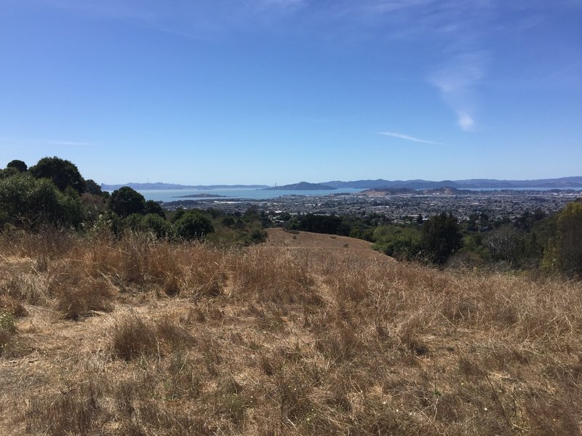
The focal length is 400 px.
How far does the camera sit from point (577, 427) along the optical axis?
2.49 metres

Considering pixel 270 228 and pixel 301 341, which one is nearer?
pixel 301 341

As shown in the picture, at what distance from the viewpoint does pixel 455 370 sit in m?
3.40

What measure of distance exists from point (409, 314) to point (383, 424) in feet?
7.01

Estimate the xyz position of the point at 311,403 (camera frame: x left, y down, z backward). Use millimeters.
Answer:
(-138, 1279, -2766)

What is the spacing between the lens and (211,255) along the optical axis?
6422 mm

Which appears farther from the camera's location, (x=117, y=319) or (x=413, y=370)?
(x=117, y=319)

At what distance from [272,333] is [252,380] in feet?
3.36

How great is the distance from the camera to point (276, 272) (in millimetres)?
5867

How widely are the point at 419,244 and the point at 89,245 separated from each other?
23307 millimetres

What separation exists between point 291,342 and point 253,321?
726mm

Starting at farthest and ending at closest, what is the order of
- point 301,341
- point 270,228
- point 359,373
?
point 270,228, point 301,341, point 359,373

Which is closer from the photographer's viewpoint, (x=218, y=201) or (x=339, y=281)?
(x=339, y=281)

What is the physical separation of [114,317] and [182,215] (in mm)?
23830

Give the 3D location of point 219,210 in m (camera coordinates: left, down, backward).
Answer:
(8.05, -0.86, -45.19)

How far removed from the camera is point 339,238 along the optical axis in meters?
33.3

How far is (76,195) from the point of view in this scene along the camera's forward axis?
82.5 ft

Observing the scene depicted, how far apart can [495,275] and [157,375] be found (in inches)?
231

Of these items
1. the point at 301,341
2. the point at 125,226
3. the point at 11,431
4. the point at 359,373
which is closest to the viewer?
the point at 11,431

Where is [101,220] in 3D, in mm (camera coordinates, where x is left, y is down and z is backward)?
(3478, 47, -7379)

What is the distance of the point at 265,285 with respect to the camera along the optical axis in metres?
5.56

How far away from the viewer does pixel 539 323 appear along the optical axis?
427cm

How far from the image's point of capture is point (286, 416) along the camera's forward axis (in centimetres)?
264
